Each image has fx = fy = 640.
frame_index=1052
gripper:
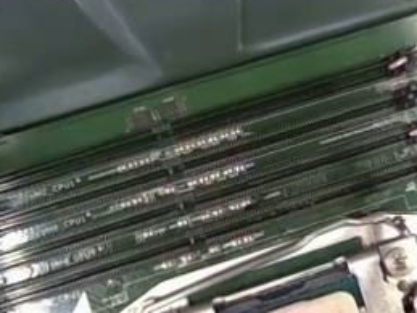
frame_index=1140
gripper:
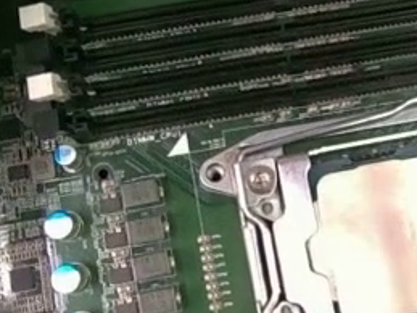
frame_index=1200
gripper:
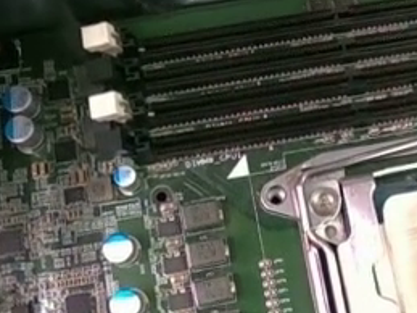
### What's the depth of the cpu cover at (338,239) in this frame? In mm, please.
174 mm

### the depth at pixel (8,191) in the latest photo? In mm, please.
190 mm

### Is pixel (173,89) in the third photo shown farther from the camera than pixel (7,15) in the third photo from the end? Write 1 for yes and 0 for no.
1

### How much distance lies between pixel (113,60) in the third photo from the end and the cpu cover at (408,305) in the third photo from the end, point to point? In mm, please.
105 mm

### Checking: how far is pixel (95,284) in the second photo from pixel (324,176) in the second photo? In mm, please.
72 mm

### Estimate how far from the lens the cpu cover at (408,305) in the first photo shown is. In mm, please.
177 mm

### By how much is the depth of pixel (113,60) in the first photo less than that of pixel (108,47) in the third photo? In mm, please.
34 mm

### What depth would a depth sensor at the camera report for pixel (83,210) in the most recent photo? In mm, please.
187 mm

